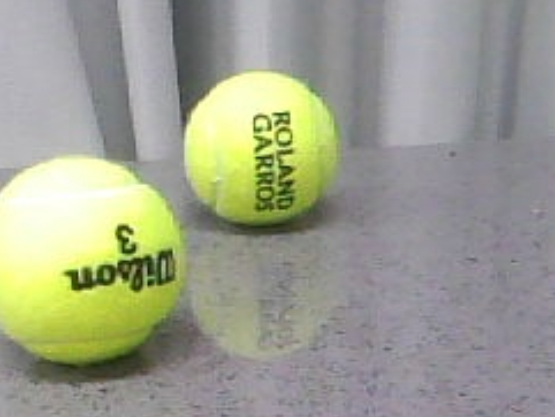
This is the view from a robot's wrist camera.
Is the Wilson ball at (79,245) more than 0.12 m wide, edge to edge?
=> No.
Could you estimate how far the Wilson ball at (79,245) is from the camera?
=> 0.345 m.
